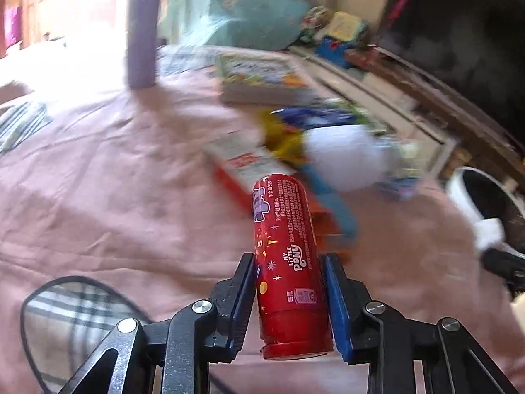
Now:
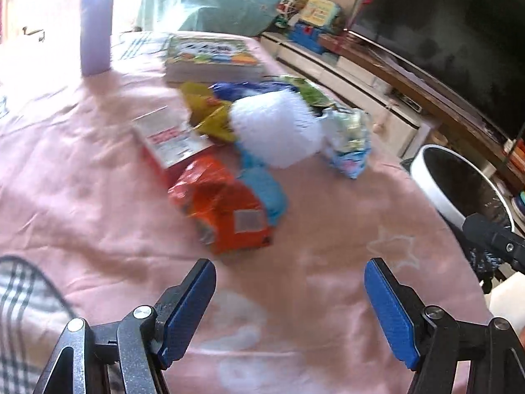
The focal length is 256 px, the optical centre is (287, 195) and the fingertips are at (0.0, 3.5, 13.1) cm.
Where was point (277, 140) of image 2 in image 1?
[352, 170]
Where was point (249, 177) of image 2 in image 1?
[326, 203]
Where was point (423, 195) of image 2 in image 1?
[464, 217]
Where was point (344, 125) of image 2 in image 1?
[399, 154]
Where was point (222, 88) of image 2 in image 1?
[288, 115]
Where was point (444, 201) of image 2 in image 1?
[478, 220]
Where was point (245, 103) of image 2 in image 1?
[319, 133]
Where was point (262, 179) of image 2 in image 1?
[336, 204]
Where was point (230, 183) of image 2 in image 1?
[315, 210]
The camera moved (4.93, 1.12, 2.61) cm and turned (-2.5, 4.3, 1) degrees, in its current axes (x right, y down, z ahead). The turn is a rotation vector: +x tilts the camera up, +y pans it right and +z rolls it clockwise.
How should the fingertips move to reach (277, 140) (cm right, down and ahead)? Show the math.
Same point in image 1: (352, 170)
Lens distortion: small
Without the rotation = (352, 170) rotated by (2.5, -4.3, -1) degrees = (332, 158)
Shift in x = 332 − 277 = 55 px
Pixels from centre = 332 − 287 = 45 px
Depth = (focal length × move right − pixels from centre × move ahead) ÷ shift = (256 × 4.93 − 45 × 2.61) ÷ 55 = (1262.08 − 117.45) ÷ 55 = 1144.63 ÷ 55 = 20.8 cm
Right of the camera = (x − centre x) × depth ÷ focal length = (277 − 287) × 20.8 ÷ 256 = -0.8 cm
Down from the camera = (y − centre y) × depth ÷ focal length = (140 − 195) × 20.8 ÷ 256 = -4.5 cm
From the fingertips = (right, down, depth) − fingertips = (-0.8, -4.5, 20.8) − (0.0, 3.5, 13.1) = (-0.8, -8.0, 7.7) cm
Would closing now pinch that exact spot? no
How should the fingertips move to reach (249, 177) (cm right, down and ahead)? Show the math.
Same point in image 1: (326, 203)
Lens distortion: small
Without the rotation = (326, 203) rotated by (2.5, -4.3, -1) degrees = (307, 191)
Shift in x = 307 − 249 = 58 px
Pixels from centre = 307 − 287 = 20 px
Depth = (focal length × move right − pixels from centre × move ahead) ÷ shift = (256 × 4.93 − 20 × 2.61) ÷ 58 = (1262.08 − 52.2) ÷ 58 = 1209.88 ÷ 58 = 20.9 cm
Right of the camera = (x − centre x) × depth ÷ focal length = (249 − 287) × 20.9 ÷ 256 = -3.1 cm
Down from the camera = (y − centre y) × depth ÷ focal length = (177 − 195) × 20.9 ÷ 256 = -1.5 cm
From the fingertips = (right, down, depth) − fingertips = (-3.1, -1.5, 20.9) − (0.0, 3.5, 13.1) = (-3.1, -5.0, 7.8) cm
Would closing now pinch that exact spot? no
